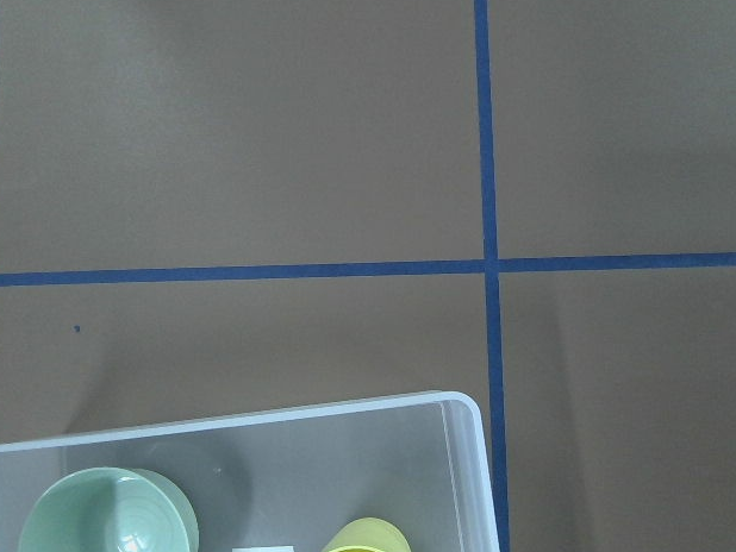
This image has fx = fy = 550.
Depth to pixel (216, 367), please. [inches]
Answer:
16.3 inches
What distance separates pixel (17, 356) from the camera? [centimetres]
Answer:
42.8 centimetres
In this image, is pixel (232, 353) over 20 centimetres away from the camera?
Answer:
Yes
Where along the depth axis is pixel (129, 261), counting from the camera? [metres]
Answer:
0.429 metres
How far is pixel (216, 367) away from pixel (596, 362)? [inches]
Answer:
10.9 inches
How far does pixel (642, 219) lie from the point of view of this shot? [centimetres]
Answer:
40.0 centimetres
